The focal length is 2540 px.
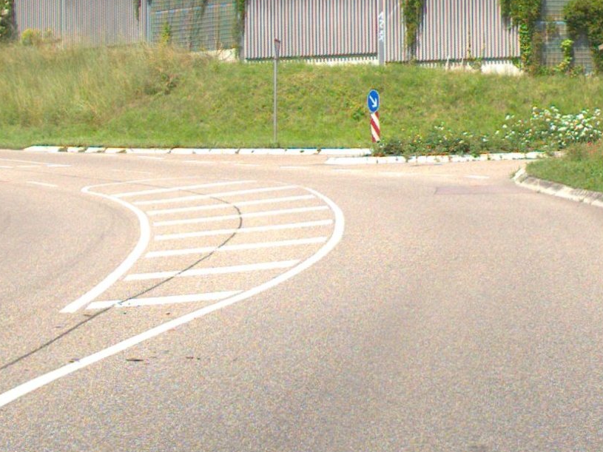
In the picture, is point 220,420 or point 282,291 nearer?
point 220,420

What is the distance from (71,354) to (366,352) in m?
1.93

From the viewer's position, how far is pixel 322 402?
44.9 ft

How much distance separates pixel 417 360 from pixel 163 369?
5.80 ft

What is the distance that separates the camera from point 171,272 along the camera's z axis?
80.5 ft

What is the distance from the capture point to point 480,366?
15.7 meters

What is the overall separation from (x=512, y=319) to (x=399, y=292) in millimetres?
2856

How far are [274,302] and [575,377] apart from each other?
19.3 feet

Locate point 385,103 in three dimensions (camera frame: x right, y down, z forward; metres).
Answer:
(2.63, -3.83, 79.60)

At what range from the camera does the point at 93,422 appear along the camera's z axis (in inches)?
494

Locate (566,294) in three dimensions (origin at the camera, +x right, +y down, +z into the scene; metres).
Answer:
(2.29, 0.59, 21.94)

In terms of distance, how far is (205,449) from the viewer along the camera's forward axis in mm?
11615

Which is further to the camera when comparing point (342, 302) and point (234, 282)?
point (234, 282)

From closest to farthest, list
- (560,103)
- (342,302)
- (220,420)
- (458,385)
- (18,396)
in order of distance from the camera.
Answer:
(220,420), (18,396), (458,385), (342,302), (560,103)

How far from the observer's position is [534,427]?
12922mm

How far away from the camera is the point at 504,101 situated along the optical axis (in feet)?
260

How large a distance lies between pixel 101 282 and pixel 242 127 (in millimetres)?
56333

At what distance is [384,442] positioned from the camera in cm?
1191

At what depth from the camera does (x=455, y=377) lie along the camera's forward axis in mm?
15065

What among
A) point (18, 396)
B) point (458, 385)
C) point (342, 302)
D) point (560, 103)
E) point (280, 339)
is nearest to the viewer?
point (18, 396)

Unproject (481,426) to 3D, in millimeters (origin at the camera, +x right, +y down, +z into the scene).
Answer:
(907, 1006, 12830)

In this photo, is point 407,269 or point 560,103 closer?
point 407,269

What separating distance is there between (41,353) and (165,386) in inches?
78.9
